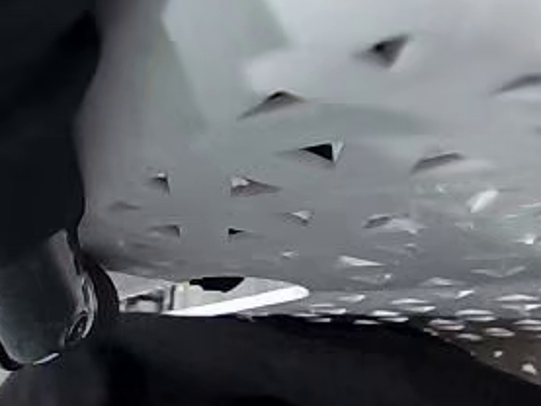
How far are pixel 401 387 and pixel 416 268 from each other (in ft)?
0.170

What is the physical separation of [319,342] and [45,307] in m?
0.093

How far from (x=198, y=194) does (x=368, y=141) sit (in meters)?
0.026

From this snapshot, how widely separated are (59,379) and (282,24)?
158 mm

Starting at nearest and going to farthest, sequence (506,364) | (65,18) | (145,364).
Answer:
(65,18), (145,364), (506,364)

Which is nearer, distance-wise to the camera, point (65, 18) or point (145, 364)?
point (65, 18)

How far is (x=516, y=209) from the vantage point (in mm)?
85

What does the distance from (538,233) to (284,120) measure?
49 millimetres

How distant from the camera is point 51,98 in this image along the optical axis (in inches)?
2.32

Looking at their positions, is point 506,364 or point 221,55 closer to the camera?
point 221,55

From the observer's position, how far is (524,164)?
73mm

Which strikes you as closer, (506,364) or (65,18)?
(65,18)

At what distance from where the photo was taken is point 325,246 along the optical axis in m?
0.104

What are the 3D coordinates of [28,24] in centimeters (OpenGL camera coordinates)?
(-2.1, 1.6, -5.1)

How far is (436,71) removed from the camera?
6.0cm

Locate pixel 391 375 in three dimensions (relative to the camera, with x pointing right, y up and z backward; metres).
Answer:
(0.031, -0.045, -0.155)

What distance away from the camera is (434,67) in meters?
0.059

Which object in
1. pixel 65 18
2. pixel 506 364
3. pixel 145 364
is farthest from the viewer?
pixel 506 364

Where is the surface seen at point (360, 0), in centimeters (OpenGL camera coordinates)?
(0.7, 1.7, -5.2)

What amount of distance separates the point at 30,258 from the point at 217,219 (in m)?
0.029

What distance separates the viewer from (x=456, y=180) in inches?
3.08

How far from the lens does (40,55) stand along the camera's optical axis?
54 millimetres

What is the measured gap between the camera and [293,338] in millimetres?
166
